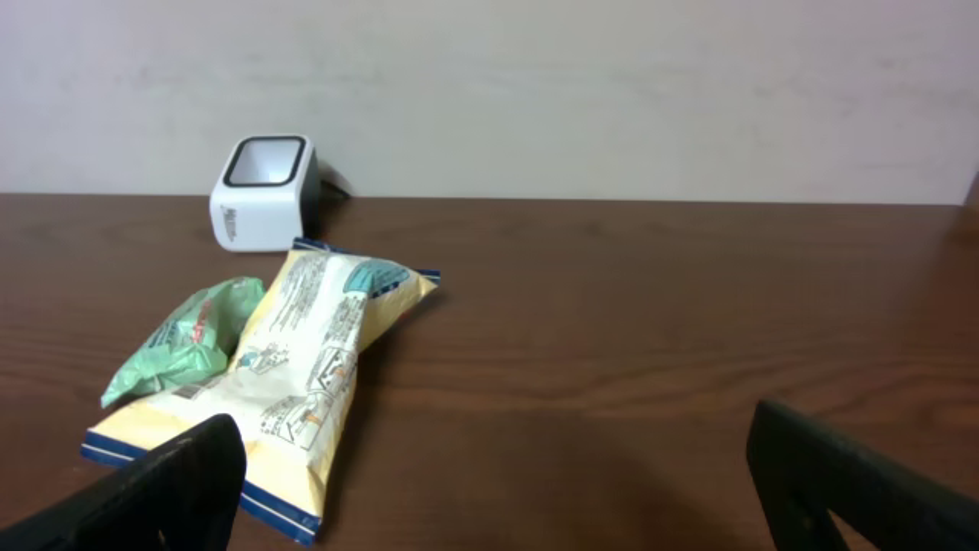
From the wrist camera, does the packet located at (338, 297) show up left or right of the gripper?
left

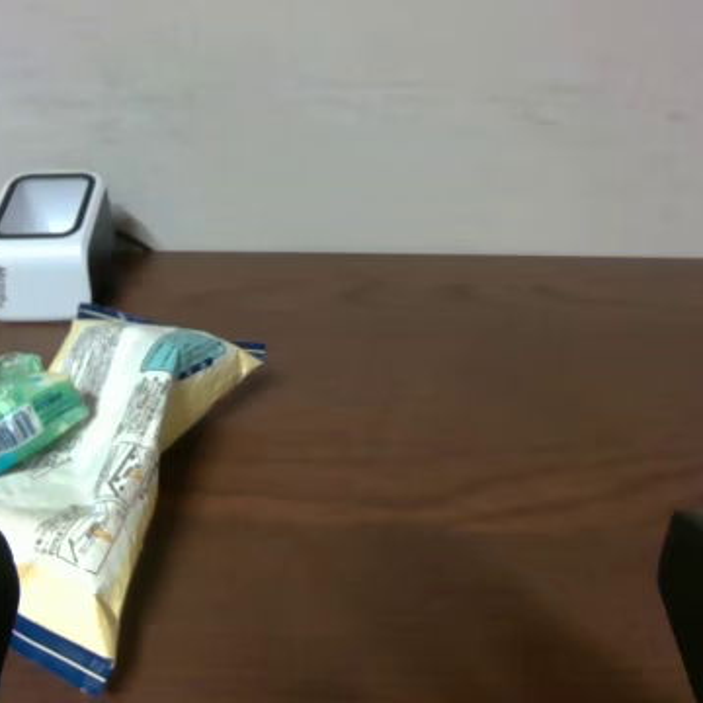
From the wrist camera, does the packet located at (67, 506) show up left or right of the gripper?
left

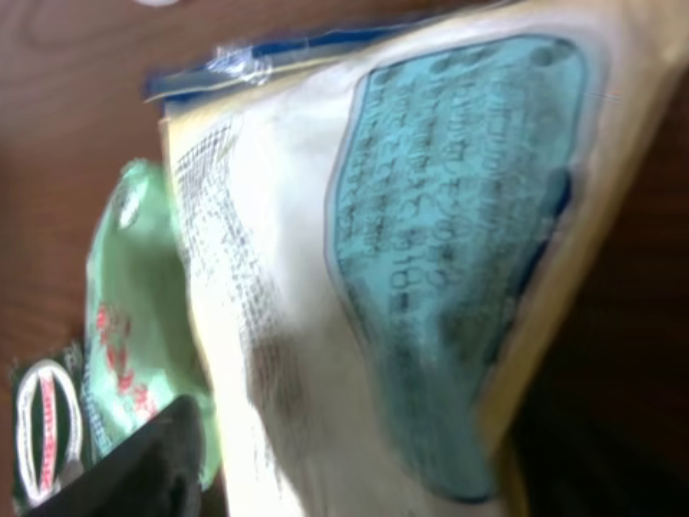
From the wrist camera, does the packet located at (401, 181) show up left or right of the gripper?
right

